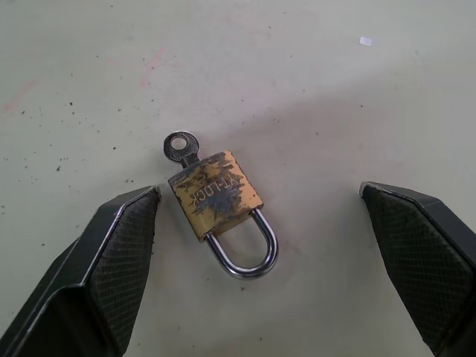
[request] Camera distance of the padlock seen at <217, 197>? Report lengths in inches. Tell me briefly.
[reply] The z-distance from the camera to the padlock seen at <217, 197> is 3.6 inches.
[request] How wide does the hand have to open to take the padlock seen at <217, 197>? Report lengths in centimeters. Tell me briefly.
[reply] The breadth of the padlock seen at <217, 197> is about 2.2 centimeters.
